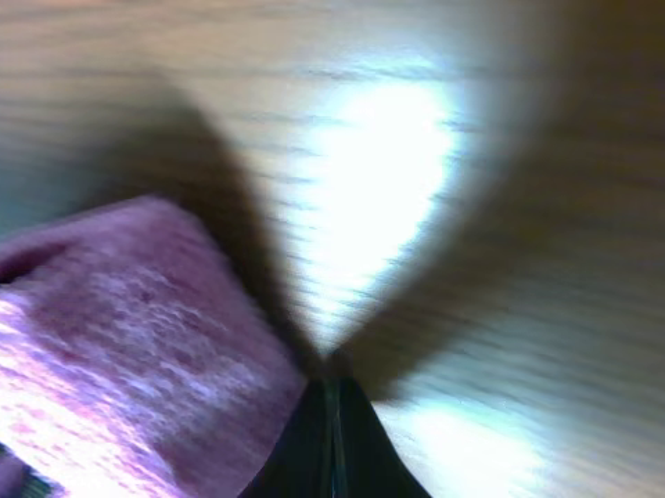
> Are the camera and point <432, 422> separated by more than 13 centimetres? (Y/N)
N
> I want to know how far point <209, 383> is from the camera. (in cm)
approximately 8.6 centimetres
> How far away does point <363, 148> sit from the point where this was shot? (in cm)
approximately 6.2 centimetres
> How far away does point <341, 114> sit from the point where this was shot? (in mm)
approximately 61 millimetres
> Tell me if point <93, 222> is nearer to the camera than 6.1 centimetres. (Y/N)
N
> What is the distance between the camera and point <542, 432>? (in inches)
approximately 3.1 inches
